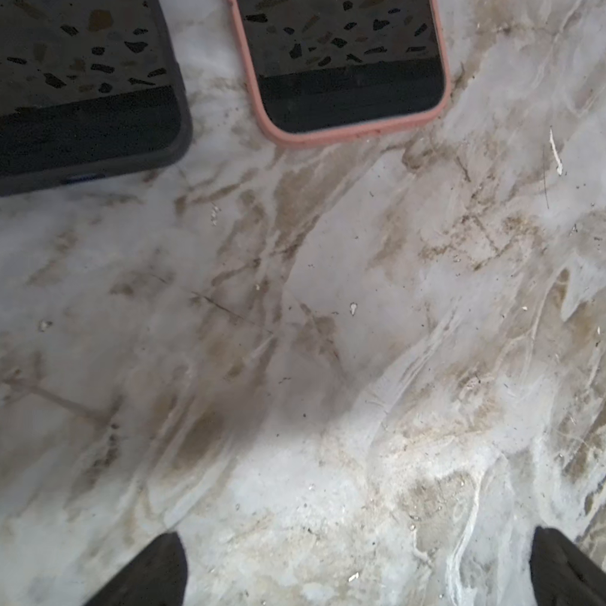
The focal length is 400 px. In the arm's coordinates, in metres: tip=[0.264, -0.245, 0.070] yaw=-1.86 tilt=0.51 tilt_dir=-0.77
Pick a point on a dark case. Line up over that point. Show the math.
Dark case: at (30, 69)
Spot straight below the gripper: (314, 467)
Gap right in the image: about -0.086 m
Gap up in the image: about 0.125 m
Image right, in the arm's axes = (cos(yaw), sin(yaw)) = (cos(-1.86), sin(-1.86)) = (-0.285, -0.958)
Image up, in the arm's axes = (-sin(yaw), cos(yaw)) = (0.958, -0.285)
Move = gap right * image right + gap up * image up = -0.086 * (-0.285, -0.958) + 0.125 * (0.958, -0.285) = (0.144, 0.047) m
Goal = tip + move = (0.264, -0.245) + (0.144, 0.047) = (0.408, -0.198) m
Length of the move = sqrt(0.144^2 + 0.047^2) = 0.151 m
Lined up to begin with (within 0.02 m)? 0.151 >= 0.02, so no
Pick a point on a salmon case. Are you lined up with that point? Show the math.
Salmon case: at (340, 44)
Spot straight below the gripper: (314, 467)
Gap right in the image: about 0.008 m
Gap up in the image: about 0.143 m
Image right, in the arm's axes = (cos(yaw), sin(yaw)) = (cos(-1.86), sin(-1.86)) = (-0.285, -0.958)
Image up, in the arm's axes = (-sin(yaw), cos(yaw)) = (0.958, -0.285)
Move = gap right * image right + gap up * image up = 0.008 * (-0.285, -0.958) + 0.143 * (0.958, -0.285) = (0.135, -0.048) m
Goal = tip + move = (0.264, -0.245) + (0.135, -0.048) = (0.399, -0.293) m
Length of the move = sqrt(0.135^2 + (-0.048)^2) = 0.143 m
Lined up (within 0.02 m)? 0.143 >= 0.02, so no
